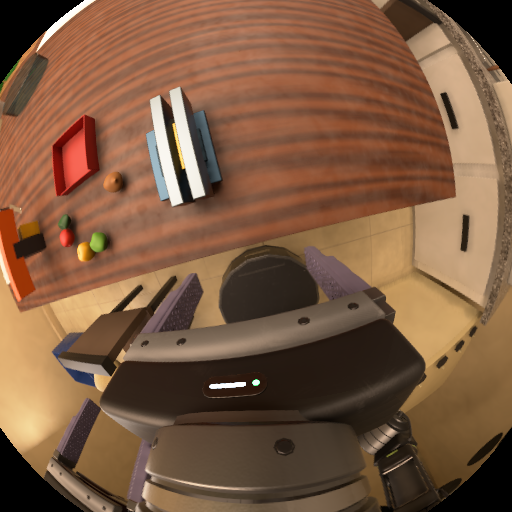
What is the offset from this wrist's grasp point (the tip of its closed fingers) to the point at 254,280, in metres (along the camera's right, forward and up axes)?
(-0.004, 0.789, -0.114)

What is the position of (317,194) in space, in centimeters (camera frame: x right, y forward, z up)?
(11.7, 32.6, 11.7)

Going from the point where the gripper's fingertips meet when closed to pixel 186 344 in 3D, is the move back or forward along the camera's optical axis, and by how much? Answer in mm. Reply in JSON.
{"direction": "back", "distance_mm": 120}

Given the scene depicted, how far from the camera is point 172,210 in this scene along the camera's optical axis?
0.32 metres

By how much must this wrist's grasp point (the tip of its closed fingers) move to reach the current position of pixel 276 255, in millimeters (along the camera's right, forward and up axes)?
(109, 756, 18)

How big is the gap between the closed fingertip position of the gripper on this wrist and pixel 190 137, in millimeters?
200

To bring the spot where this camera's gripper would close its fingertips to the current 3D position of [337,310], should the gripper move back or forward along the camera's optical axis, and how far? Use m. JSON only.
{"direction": "back", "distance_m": 0.120}

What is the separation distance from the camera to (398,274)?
1.32m

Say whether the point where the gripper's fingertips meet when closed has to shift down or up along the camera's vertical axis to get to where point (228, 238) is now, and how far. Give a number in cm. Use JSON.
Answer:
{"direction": "up", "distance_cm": 4.8}

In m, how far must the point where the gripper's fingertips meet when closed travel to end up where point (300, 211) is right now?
0.20

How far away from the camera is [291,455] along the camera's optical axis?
1.9 cm

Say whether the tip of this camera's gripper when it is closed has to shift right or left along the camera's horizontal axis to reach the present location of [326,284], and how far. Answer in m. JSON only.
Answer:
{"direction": "right", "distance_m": 0.056}

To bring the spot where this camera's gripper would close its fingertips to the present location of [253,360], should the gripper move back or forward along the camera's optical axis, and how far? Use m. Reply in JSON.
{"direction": "back", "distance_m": 0.133}

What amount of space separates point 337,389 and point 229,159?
341mm

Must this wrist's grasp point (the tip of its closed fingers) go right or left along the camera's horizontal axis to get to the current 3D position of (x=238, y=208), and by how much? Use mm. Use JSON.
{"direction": "left", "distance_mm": 27}

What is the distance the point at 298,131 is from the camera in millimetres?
287

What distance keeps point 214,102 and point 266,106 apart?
9.9cm

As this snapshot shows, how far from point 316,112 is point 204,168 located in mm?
246

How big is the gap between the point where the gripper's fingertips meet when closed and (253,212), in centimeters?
17.4

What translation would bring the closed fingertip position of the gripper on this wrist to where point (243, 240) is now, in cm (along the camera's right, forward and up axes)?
(-1.9, 16.1, 4.4)
